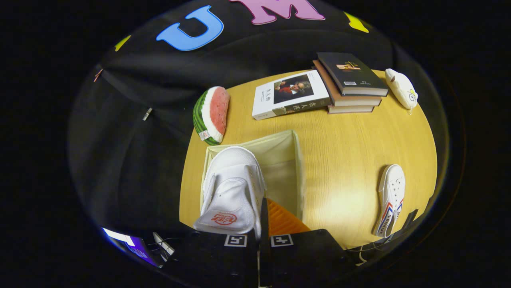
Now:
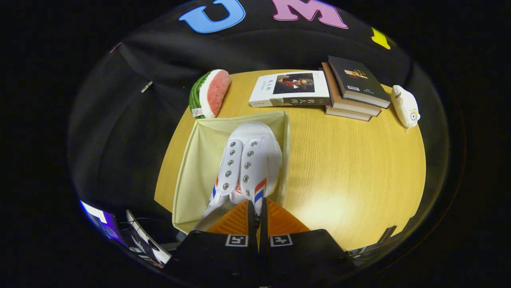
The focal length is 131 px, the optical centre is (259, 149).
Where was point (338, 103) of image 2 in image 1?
[339, 101]
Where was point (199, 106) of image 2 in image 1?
[204, 129]
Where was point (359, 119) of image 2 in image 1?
[362, 112]
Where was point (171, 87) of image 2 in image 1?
[172, 110]
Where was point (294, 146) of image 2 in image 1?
[306, 151]
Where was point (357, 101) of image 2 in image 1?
[356, 95]
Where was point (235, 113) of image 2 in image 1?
[241, 129]
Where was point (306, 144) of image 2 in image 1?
[317, 147]
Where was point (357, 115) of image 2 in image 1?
[360, 108]
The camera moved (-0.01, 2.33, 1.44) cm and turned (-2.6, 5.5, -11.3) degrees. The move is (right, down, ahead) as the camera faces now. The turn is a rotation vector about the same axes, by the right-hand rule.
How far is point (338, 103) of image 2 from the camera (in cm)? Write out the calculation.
Same point in image 1: (339, 101)
Lens distortion: too large to triangulate
Depth ~ 30.0 cm
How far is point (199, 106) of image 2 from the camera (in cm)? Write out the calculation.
Same point in image 1: (204, 129)
Lens distortion: too large to triangulate
Depth ~ 40.4 cm
